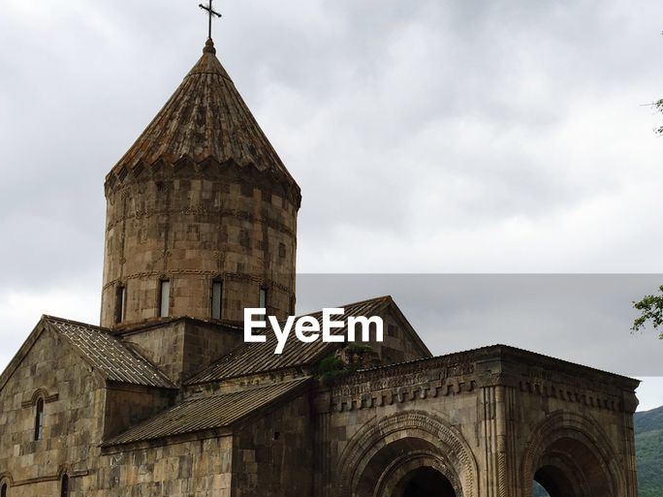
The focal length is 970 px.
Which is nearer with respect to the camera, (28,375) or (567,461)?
(567,461)

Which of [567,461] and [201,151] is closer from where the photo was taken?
[567,461]

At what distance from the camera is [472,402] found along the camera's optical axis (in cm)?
1939

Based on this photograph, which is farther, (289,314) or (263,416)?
(289,314)

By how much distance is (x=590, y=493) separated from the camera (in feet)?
70.0

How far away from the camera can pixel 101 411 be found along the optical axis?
78.7ft

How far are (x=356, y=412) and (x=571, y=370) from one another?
15.9 feet

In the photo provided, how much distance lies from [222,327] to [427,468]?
808cm

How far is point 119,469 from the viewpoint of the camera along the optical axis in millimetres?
22905

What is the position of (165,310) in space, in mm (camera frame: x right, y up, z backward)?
(-4653, -1763, -27600)

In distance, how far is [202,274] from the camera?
27.5 meters

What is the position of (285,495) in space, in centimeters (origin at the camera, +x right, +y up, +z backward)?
(-102, -547, -2125)

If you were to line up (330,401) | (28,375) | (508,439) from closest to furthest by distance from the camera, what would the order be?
(508,439) → (330,401) → (28,375)

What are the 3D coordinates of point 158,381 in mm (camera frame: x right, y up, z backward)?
(-4495, -3471, -25460)

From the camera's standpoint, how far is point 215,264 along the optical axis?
2762 cm

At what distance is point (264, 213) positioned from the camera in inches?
1123

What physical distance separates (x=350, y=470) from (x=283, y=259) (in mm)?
8943

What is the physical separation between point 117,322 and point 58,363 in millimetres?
3066

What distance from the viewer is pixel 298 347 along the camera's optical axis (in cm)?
2460

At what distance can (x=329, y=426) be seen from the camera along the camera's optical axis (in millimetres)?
22051

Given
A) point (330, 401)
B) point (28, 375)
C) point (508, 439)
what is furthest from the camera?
point (28, 375)

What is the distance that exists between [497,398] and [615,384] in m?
4.72

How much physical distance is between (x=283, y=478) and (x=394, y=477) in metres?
2.47
